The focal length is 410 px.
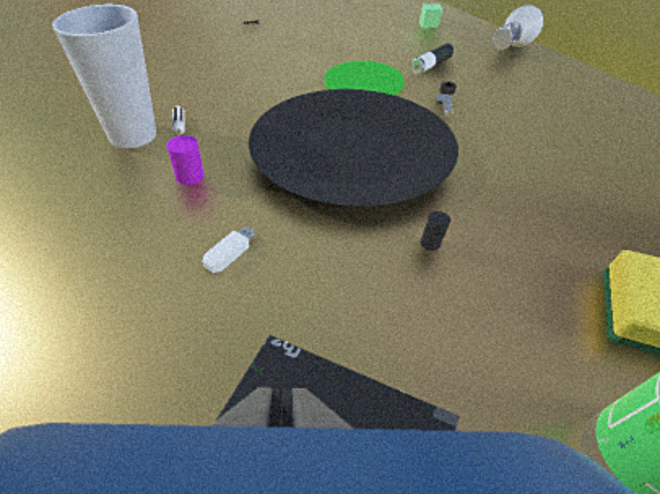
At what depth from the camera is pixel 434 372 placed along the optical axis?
0.899 feet

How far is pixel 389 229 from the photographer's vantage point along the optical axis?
369mm

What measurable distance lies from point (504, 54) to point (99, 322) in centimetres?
61.2

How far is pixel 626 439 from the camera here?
217 millimetres

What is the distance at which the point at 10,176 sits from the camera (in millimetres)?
390

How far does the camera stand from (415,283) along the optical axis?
1.076ft

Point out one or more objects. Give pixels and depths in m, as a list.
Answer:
- USB stick [228,249]: 0.325 m
- plate [353,147]: 0.448 m
- cylinder [186,160]: 0.378 m
- cup [111,69]: 0.373 m
- cap [434,229]: 0.339 m
- screwdriver [178,121]: 0.450 m

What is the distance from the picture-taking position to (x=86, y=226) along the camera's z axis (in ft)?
1.14

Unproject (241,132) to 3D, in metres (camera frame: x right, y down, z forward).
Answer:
(-0.100, -0.123, 0.465)

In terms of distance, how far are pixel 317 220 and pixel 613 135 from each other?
340mm

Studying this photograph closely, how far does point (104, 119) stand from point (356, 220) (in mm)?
272

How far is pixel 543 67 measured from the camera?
1.984 feet

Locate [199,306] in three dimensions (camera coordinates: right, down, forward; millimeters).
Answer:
(-98, 45, 296)

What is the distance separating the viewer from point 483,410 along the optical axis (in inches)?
10.17

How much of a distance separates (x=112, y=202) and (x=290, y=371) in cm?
28.8
